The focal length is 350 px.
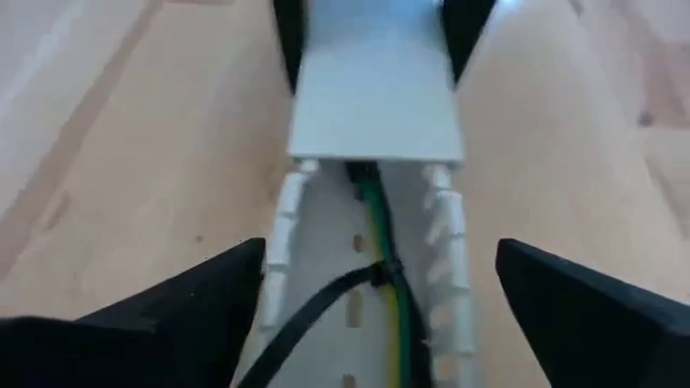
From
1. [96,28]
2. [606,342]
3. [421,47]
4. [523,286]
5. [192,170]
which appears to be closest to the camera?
[606,342]

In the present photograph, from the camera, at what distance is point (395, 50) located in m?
0.124

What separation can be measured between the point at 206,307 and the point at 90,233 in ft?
0.316

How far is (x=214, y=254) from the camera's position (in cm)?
13.2

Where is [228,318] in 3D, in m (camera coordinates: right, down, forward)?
(-0.028, 0.028, 0.081)

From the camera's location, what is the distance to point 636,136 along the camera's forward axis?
16.6cm

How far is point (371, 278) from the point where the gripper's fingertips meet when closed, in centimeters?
2.1

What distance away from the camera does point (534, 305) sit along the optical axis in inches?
3.36

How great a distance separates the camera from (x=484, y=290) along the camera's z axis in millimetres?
127

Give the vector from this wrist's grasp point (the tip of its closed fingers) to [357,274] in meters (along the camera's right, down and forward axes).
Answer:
(-0.007, 0.009, 0.019)

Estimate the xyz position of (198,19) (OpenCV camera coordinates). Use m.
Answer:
(-0.088, -0.105, 0.205)

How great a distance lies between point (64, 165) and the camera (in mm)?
151

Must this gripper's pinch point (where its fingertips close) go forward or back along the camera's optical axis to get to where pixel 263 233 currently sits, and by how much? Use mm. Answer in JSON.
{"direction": "forward", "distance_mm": 27}

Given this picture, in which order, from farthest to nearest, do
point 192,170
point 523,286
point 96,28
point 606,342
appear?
1. point 96,28
2. point 192,170
3. point 523,286
4. point 606,342

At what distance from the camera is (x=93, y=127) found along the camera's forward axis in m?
0.161

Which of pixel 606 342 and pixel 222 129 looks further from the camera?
pixel 222 129

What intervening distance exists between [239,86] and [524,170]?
0.143 meters

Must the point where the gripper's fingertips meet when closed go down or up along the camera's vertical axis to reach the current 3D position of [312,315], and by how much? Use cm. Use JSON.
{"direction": "down", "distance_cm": 2.1}

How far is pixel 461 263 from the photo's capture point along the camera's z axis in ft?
0.310

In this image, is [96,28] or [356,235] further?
[96,28]

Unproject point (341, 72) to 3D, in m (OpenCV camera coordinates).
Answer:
(-0.002, -0.043, 0.118)

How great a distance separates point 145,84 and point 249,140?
6.9cm

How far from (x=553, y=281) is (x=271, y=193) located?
4.15 inches

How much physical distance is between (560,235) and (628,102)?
3.76 inches

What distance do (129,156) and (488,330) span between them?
16.3 centimetres

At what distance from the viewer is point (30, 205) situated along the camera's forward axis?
14.0cm

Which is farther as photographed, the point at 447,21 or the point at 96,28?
the point at 96,28
